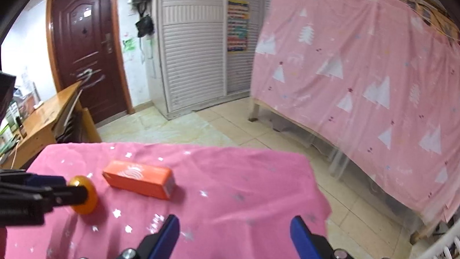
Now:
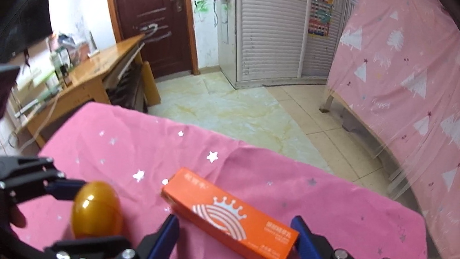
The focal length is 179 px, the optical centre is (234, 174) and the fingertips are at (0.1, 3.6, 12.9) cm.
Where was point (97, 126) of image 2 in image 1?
[57, 158]
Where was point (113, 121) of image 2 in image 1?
[69, 152]
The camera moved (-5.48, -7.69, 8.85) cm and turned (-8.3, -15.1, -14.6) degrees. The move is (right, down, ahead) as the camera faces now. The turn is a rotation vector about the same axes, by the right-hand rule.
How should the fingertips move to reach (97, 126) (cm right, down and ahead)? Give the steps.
Same point in image 1: (57, 158)
Lens distortion: too large to triangulate
Estimated depth ≈ 20.3 cm
Right of the camera ≈ -20.6 cm
Down from the camera ≈ -7.3 cm
From the fingertips = (right, down, depth) − fingertips = (-20.6, -7.3, 20.3) − (0.1, 3.6, 12.9) = (-20.7, -10.9, 7.4) cm
Between the fingers? no
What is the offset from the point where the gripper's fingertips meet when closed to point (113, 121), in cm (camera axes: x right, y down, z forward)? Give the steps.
Same point in image 1: (69, 152)
Lens distortion: too large to triangulate
Estimated depth ≈ 20.4 cm
Right of the camera ≈ -17.2 cm
Down from the camera ≈ -7.5 cm
From the fingertips = (right, down, depth) − fingertips = (-17.2, -7.5, 20.4) − (0.1, 3.6, 12.9) = (-17.3, -11.1, 7.5) cm
Between the fingers? no
